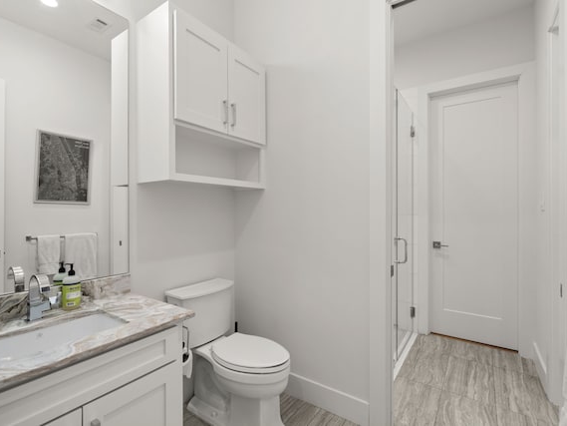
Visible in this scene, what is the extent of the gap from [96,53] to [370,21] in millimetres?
1420

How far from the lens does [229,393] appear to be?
66.5 inches

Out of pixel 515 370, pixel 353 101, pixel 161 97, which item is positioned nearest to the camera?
pixel 161 97

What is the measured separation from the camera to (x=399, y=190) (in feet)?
7.63

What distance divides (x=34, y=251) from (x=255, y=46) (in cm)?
183

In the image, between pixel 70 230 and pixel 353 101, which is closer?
pixel 70 230

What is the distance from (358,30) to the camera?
1718 millimetres

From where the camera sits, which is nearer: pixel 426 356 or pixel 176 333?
pixel 176 333

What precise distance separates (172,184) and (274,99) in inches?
34.7

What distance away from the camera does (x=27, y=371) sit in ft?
2.55

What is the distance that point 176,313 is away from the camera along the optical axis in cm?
124

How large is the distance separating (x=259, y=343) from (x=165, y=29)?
1.70m

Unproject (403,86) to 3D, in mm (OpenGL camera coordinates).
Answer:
(1184, 1257, -3059)

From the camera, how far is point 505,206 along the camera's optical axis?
8.75 ft

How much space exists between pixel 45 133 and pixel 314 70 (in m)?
1.46

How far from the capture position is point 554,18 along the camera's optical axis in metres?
1.65

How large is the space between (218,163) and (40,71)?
1027mm

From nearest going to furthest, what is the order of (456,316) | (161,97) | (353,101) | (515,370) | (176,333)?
(176,333) → (161,97) → (353,101) → (515,370) → (456,316)

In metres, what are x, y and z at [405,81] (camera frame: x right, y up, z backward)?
(1.20, 1.30, -3.05)

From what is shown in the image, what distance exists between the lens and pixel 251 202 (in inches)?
84.8

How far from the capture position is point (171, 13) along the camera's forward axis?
145 cm

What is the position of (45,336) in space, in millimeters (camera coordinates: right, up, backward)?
(-895, -464, -1112)

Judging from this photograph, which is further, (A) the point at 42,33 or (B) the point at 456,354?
(B) the point at 456,354
